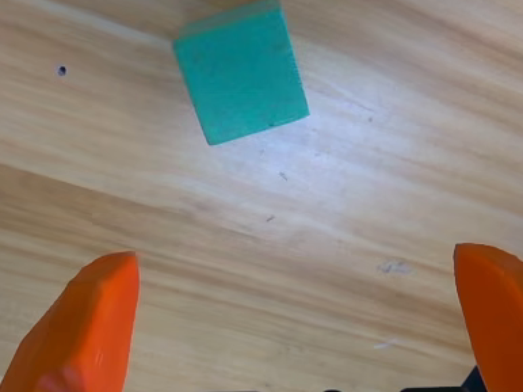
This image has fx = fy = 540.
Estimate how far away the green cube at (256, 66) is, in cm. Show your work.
Actual size ~ 3.9 cm
Endpoints: (189, 89), (294, 54)
Apparent size = sqrt((294 - 189)**2 + (89 - 54)**2) = 111 px
Depth = focal length * actual size / apparent size = 540 * 3.9 / 111 = 19.0 cm
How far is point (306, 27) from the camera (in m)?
0.220
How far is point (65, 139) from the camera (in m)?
0.243
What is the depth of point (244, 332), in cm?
30.2
